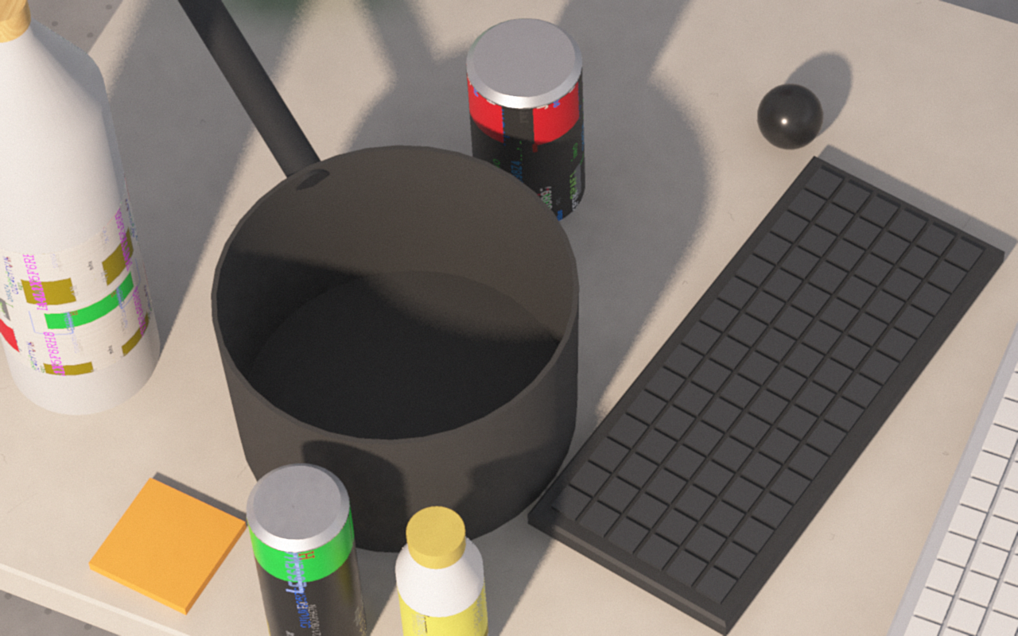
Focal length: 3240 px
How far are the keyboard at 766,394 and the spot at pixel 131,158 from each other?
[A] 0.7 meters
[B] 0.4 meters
B

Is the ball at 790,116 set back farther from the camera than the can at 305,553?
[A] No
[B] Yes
B

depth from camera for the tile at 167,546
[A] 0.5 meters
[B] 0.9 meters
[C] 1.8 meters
C

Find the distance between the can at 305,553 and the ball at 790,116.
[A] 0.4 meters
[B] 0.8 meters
A

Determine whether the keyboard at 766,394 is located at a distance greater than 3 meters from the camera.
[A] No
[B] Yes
A

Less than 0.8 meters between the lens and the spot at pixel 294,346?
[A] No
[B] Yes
A

